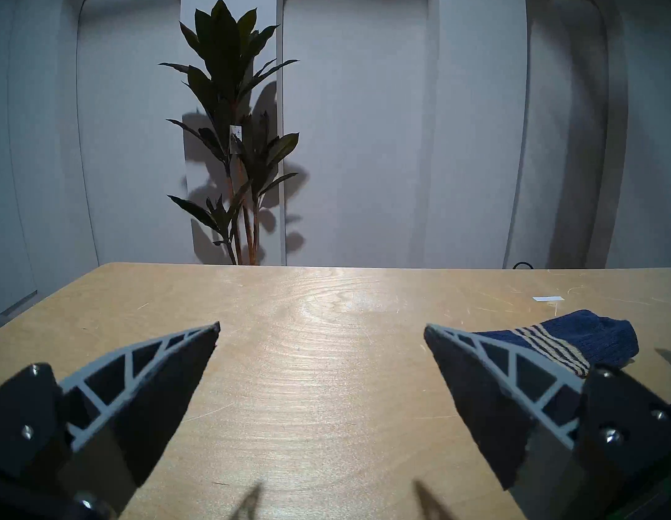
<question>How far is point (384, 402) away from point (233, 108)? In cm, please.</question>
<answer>140.5 cm.</answer>
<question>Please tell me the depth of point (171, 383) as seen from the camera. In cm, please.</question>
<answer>8.4 cm.</answer>
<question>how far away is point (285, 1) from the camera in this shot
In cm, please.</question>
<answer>140.7 cm.</answer>
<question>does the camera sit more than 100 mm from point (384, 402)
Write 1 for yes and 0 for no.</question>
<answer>1</answer>
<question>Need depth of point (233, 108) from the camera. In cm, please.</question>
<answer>127.3 cm.</answer>
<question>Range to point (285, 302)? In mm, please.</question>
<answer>362 mm.</answer>
